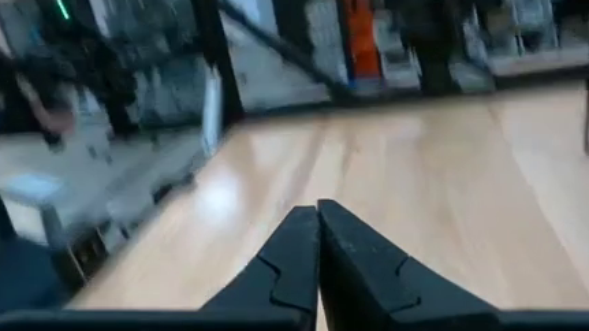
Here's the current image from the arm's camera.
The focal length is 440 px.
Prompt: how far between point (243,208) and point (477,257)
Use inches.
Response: 10.2

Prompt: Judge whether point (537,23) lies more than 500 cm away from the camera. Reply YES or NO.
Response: NO.

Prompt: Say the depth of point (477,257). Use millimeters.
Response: 364

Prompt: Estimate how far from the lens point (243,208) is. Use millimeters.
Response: 519

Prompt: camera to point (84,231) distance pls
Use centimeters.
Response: 43.4

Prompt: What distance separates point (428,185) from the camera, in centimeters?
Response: 48.5

